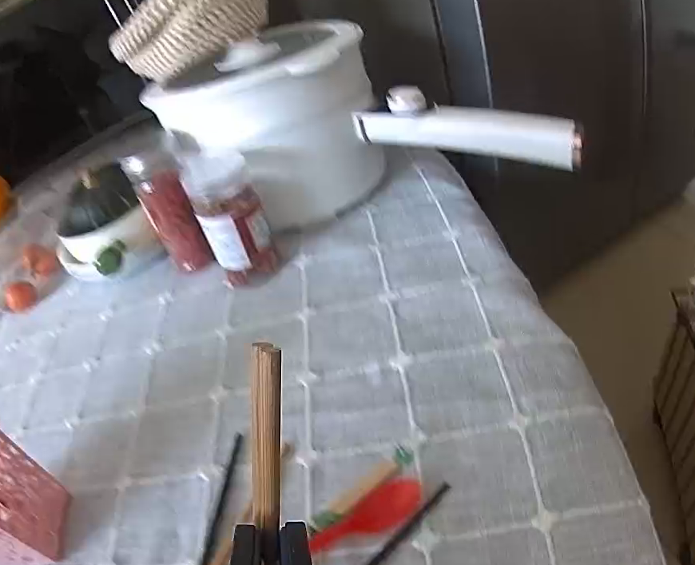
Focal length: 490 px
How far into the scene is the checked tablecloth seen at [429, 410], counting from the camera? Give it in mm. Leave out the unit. 321
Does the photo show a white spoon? no
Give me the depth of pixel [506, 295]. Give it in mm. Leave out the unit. 386
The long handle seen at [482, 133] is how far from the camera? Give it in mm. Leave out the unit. 409
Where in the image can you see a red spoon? [368, 509]
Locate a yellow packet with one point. yellow packet not found
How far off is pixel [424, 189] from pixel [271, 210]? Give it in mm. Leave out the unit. 165
